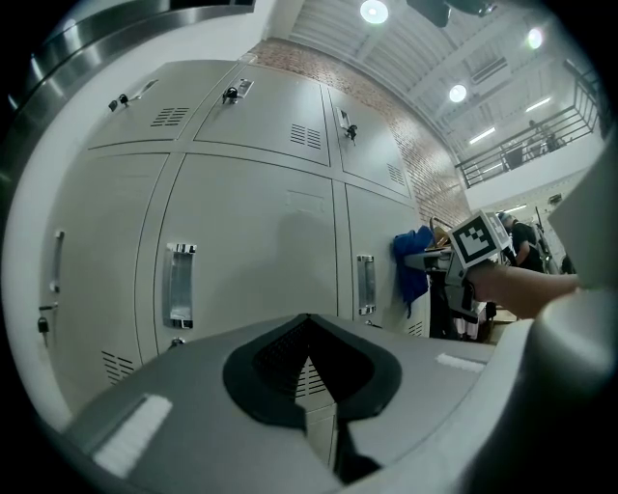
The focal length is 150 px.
| the cloth located at (411, 286) range from camera | 10.5 inches |
| farthest of pixel (253, 134) and pixel (424, 213) | pixel (424, 213) |
| sensor-to-pixel (219, 280) distance | 6.5 inches |
